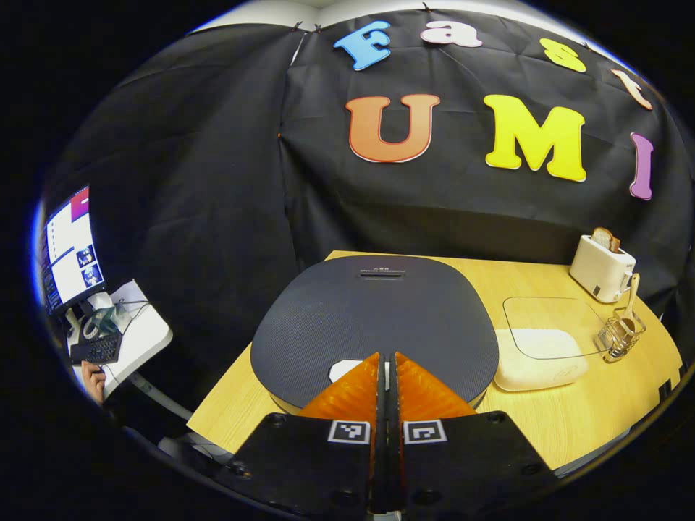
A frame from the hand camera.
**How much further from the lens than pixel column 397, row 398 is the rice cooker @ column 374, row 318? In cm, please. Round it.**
9

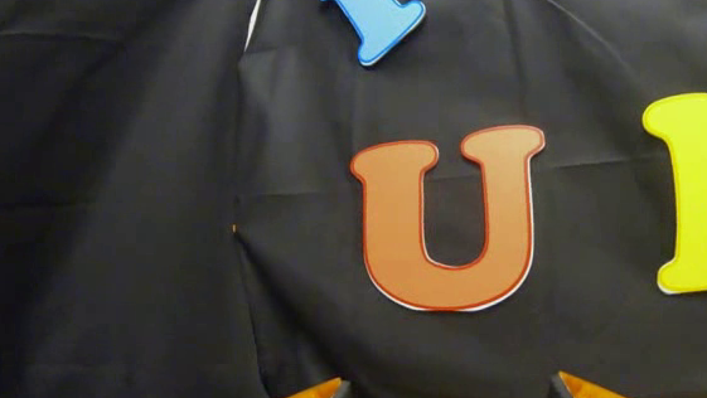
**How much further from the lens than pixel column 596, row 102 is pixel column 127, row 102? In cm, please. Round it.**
24

